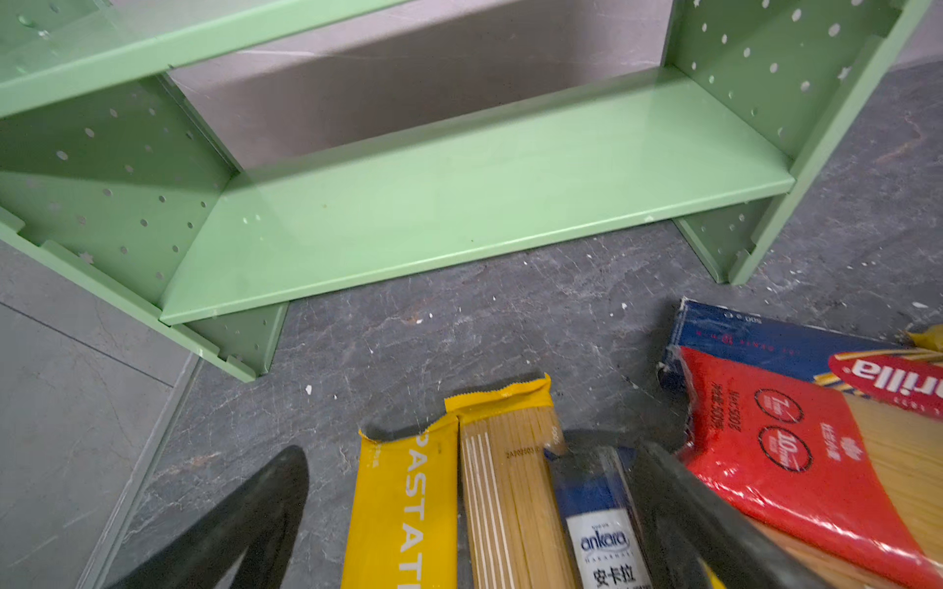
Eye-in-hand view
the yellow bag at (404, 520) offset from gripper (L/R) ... 5 cm left
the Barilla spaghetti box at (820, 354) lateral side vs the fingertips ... right
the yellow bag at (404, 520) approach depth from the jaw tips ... 8 cm
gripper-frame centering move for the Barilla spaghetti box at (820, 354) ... 24 cm right, 6 cm down
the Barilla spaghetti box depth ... 23 cm
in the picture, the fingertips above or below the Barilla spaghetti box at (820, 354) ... below
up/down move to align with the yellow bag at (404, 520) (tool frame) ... 16 cm down
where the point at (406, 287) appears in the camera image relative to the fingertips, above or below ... above
